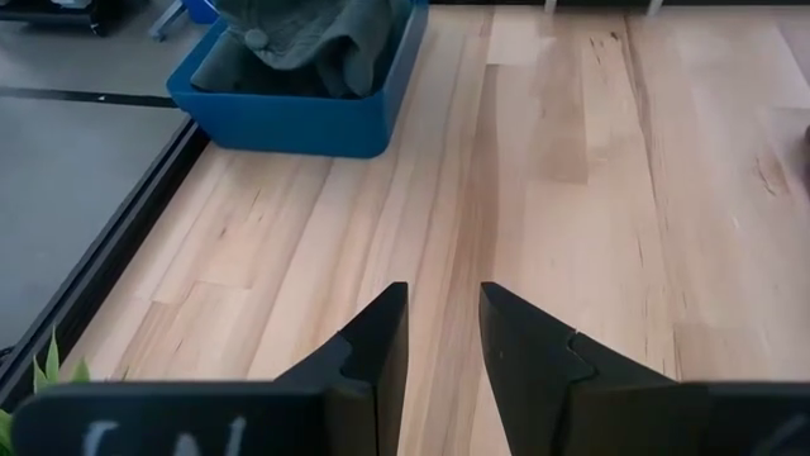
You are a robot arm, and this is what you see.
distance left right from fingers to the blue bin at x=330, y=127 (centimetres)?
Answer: 7.3 cm to the left
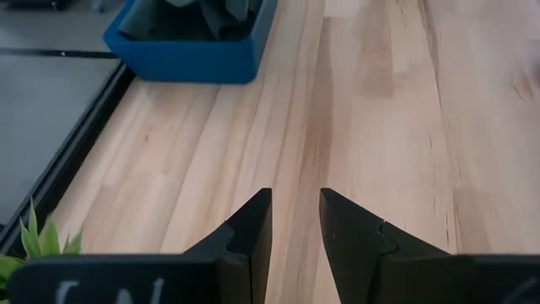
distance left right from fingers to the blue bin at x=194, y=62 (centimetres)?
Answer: 10.3 cm to the left
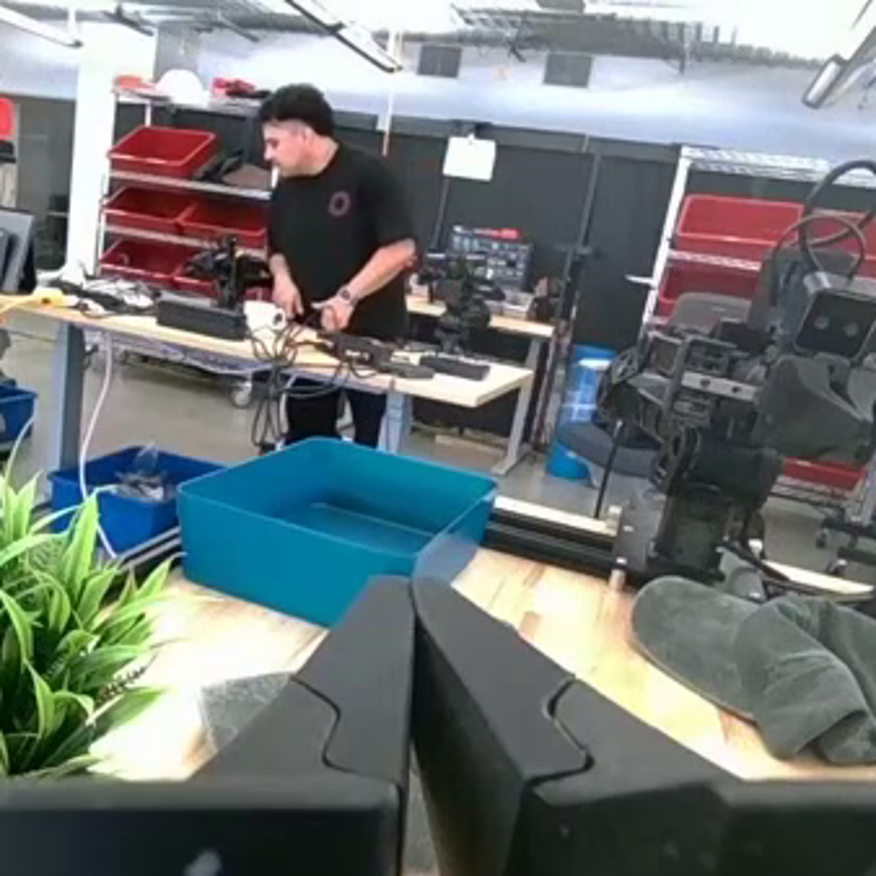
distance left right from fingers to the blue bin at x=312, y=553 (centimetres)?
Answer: 2.6 cm to the left
